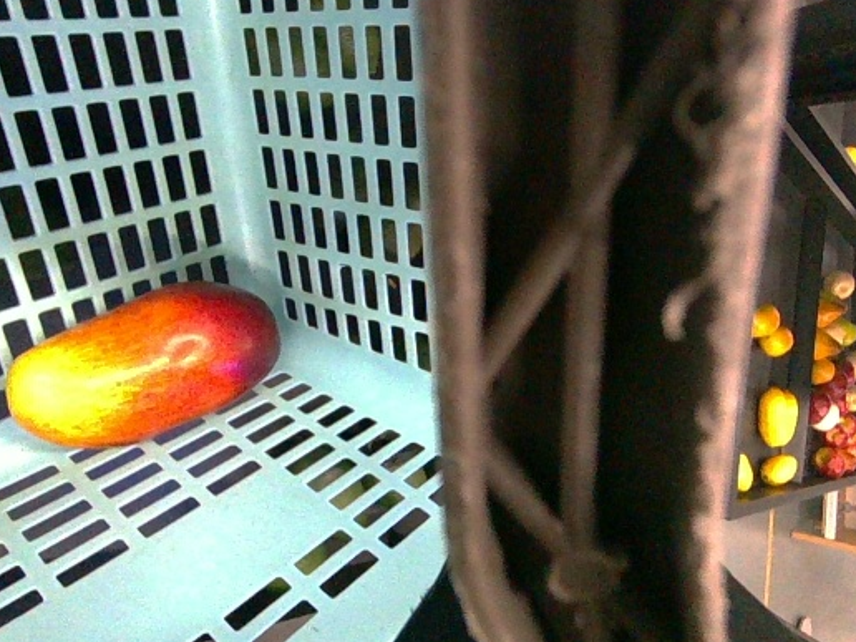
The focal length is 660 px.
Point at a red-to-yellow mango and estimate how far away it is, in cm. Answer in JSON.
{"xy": [141, 364], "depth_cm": 27.2}
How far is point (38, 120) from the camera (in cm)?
25.8
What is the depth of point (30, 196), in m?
0.261
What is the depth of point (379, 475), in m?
0.281
